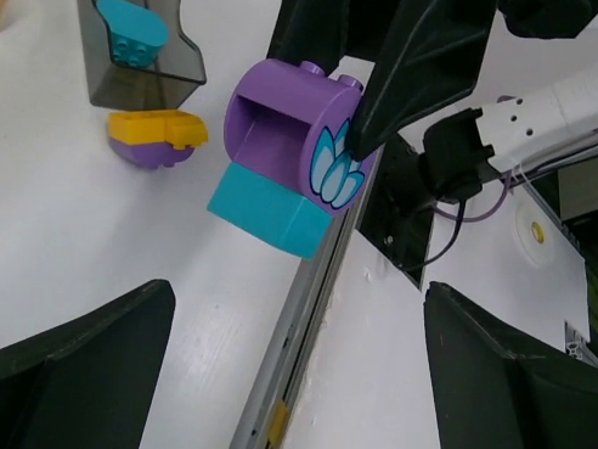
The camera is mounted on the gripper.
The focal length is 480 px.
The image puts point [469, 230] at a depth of 73.1 centimetres.
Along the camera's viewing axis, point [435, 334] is 12.9 centimetres out.
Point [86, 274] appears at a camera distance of 35.3 centimetres.
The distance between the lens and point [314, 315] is 47.6 centimetres.
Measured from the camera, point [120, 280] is 36.7 centimetres away.
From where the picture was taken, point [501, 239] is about 79.2 centimetres away.
